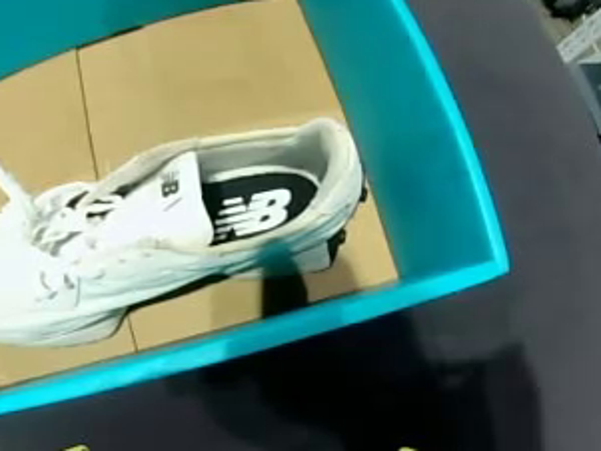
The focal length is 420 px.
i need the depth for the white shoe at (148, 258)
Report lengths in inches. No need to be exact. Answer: Maybe 8 inches.
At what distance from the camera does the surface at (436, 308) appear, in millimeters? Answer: The depth is 330 millimeters.
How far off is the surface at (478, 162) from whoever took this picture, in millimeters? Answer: Estimated at 204 millimeters.
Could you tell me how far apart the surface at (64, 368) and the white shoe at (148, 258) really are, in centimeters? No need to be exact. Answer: Straight line: 16 centimeters.
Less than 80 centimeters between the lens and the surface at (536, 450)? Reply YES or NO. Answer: YES
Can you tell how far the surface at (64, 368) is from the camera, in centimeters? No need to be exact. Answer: 27 centimeters.
